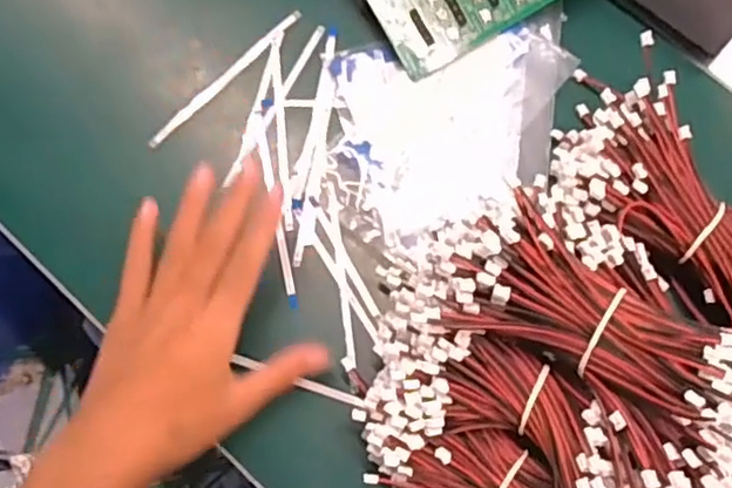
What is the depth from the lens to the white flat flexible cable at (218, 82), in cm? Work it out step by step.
Edges: (149, 146), (300, 13)
True size across the view ~ 12.1 cm
Size in pixels = sqrt((300 - 149)**2 + (146 - 13)**2) = 201 px
Focal length ~ 730 px
Depth = focal length * true size / size in pixels = 730 * 12.1 / 201 = 43.9 cm
